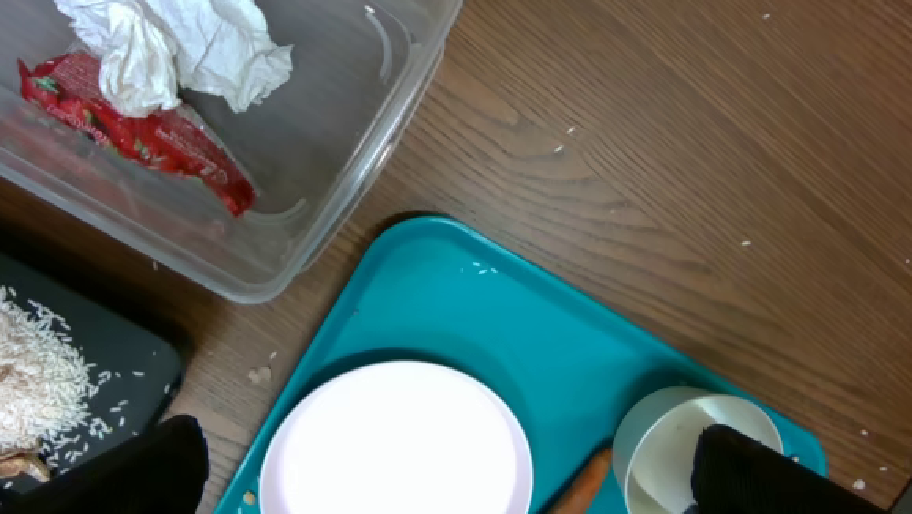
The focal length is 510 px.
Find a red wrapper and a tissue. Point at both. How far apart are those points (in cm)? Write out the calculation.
Red wrapper: pixel (161, 141), depth ≈ 28.1 cm
Tissue: pixel (172, 30), depth ≈ 26.9 cm
Difference in the image plane ≈ 5.7 cm
Depth difference = 28.1 - 26.9 = 1.2 cm
Straight-line distance = sqrt(difference in the image plane^2 + depth difference^2) = sqrt(5.7^2 + 1.2^2) = 5.8 cm
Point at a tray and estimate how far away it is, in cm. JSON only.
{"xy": [452, 303], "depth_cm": 35.6}
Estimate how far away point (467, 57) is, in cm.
33.4
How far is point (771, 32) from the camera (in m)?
0.360
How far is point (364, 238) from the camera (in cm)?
34.3
